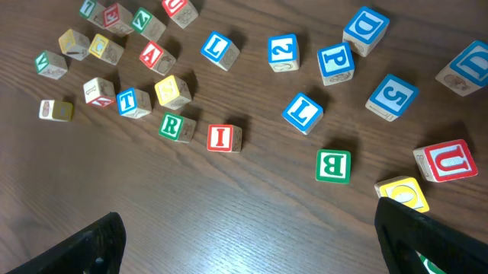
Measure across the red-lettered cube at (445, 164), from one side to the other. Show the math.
Real size: about 3.2 cm
Opposite edges: (441, 143), (449, 181)
Size in the image = sqrt((449 - 441)^2 + (181 - 143)^2) = 39 px
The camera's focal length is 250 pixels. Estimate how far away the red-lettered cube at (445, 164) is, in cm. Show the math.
Depth = focal length * real size / size in the image = 250 * 3.2 / 39 = 20.5 cm
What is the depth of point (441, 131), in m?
0.232
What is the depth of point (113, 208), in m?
0.355
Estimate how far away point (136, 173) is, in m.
0.346
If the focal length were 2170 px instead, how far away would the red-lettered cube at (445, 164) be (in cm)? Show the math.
Depth = focal length * real size / size in the image = 2170 * 3.2 / 39 = 178.1 cm
